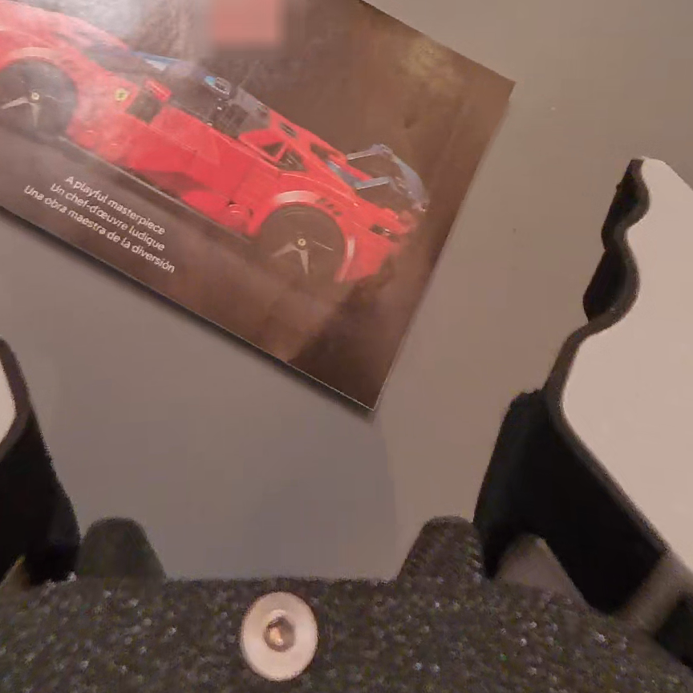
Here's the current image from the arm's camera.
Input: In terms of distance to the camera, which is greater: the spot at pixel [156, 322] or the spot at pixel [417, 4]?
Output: the spot at pixel [417, 4]
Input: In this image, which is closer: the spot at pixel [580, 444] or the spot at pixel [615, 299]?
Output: the spot at pixel [580, 444]
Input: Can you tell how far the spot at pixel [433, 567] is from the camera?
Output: 65 millimeters
